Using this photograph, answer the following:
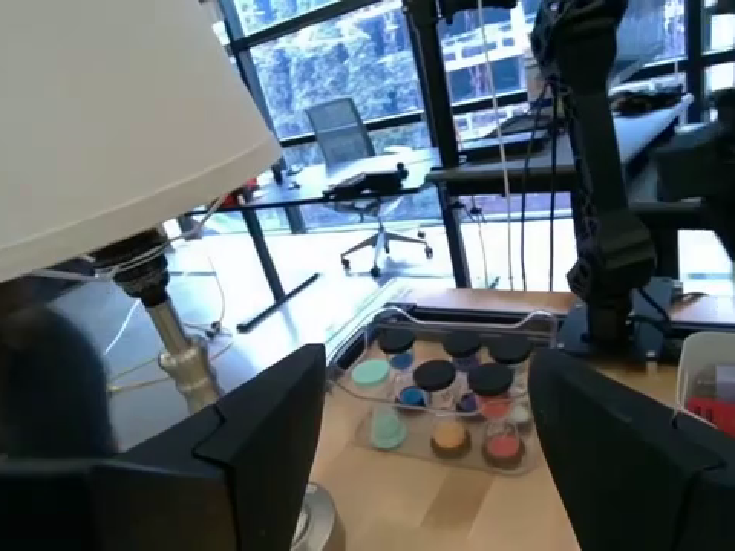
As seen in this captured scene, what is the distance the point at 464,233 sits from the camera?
8.699 ft

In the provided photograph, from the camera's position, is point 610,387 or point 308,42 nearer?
point 610,387

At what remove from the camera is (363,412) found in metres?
0.664

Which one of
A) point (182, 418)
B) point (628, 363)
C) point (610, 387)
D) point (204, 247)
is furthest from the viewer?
point (204, 247)

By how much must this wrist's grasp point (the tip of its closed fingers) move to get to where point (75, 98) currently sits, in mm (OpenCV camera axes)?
(-149, -103, 125)

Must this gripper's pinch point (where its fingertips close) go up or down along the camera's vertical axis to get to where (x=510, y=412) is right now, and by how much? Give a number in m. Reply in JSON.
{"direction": "down", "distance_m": 0.122}

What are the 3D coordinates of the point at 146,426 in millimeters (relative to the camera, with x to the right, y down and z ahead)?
(-1072, 732, 2409)

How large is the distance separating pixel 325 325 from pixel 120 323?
1.744 m

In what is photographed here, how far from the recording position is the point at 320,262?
3.931 meters

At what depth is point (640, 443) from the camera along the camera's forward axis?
0.213ft

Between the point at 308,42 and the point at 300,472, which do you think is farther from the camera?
the point at 308,42

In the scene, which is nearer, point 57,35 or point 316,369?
point 316,369

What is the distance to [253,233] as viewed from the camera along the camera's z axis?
130.30 inches

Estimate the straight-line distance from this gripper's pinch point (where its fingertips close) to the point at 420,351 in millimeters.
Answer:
658

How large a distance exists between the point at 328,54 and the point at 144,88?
3.838m

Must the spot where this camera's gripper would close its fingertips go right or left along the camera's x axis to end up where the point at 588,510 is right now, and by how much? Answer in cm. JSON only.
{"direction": "right", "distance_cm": 2.3}

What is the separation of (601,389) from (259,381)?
0.188 feet

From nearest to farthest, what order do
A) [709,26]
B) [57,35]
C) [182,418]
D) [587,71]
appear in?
[57,35] → [587,71] → [182,418] → [709,26]

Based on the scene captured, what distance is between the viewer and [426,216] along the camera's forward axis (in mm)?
3617

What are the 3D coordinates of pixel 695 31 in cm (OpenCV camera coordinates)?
(184.7, -137.3, 272.6)

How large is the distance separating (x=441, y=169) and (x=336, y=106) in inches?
99.91

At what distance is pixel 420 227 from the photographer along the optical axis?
364.2 cm

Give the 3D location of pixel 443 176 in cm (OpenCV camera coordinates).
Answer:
(18.4, -23.9, 120.0)

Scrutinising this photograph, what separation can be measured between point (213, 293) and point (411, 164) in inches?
84.53

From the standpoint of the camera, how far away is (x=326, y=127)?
3.607m

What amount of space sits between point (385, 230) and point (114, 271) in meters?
3.371

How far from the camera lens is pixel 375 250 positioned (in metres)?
3.559
